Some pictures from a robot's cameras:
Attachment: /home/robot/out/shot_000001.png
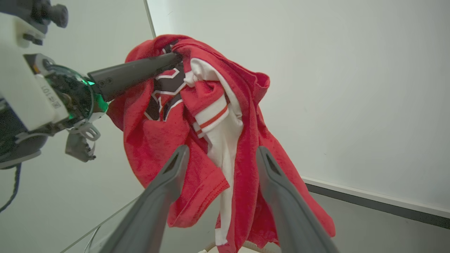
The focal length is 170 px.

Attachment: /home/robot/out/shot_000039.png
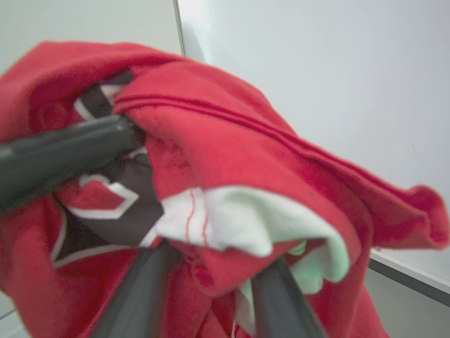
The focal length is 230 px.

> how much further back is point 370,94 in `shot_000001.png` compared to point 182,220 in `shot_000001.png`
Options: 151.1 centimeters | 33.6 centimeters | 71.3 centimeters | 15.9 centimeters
33.6 centimeters
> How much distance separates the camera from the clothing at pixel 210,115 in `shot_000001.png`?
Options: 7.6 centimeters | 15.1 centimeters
15.1 centimeters
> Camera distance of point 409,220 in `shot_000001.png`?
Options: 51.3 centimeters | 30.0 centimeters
51.3 centimeters
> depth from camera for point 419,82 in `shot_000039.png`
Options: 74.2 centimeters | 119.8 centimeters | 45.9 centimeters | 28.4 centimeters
45.9 centimeters
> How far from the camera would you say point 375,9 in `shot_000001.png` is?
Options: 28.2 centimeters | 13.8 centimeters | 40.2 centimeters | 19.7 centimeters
40.2 centimeters
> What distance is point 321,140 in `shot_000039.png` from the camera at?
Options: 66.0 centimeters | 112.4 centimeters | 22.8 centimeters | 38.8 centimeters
66.0 centimeters
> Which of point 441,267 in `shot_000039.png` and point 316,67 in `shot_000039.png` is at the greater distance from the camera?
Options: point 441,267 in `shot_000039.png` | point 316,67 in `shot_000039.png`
point 316,67 in `shot_000039.png`
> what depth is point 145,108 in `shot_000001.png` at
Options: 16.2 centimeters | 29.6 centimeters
16.2 centimeters
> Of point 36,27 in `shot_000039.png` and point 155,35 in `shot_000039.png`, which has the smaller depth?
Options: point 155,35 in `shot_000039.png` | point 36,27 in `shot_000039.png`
point 36,27 in `shot_000039.png`
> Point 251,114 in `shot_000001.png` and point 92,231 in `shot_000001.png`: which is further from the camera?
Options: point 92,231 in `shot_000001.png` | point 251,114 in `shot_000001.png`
point 92,231 in `shot_000001.png`
